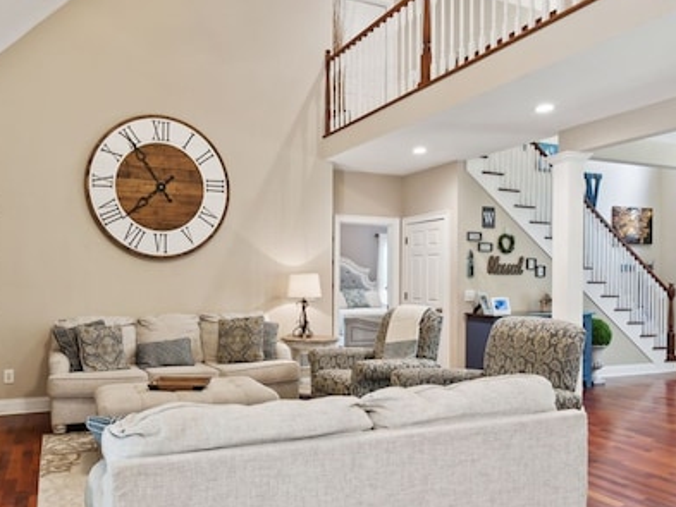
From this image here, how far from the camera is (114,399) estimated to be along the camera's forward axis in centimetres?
353

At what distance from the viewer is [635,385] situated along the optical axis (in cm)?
708

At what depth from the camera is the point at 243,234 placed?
589 centimetres

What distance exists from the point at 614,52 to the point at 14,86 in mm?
4623

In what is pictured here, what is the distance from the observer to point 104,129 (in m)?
5.22

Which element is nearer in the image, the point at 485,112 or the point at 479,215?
the point at 485,112

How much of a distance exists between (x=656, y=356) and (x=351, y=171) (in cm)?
480

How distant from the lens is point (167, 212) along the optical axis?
17.9 ft

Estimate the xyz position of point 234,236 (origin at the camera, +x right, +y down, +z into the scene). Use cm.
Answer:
(-107, -17, 584)

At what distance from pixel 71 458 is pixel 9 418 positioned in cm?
144

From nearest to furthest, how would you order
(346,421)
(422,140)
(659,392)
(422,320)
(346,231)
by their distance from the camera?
(346,421)
(422,320)
(422,140)
(659,392)
(346,231)

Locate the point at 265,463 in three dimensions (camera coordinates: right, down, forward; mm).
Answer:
(-188, 543, 1449)

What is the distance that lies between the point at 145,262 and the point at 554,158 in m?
3.93

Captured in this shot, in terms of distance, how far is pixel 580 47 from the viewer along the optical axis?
3607 millimetres

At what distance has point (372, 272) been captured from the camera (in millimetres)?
9350

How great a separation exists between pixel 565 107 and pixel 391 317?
2101mm

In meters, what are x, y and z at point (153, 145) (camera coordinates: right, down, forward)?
(-1.79, -1.05, 5.44)

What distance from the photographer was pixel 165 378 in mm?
4026

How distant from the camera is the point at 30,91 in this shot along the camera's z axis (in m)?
4.92

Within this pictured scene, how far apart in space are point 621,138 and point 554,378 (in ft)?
8.47

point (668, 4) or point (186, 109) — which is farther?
point (186, 109)

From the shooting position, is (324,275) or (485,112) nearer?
(485,112)

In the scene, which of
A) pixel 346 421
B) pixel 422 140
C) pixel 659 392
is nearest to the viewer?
pixel 346 421
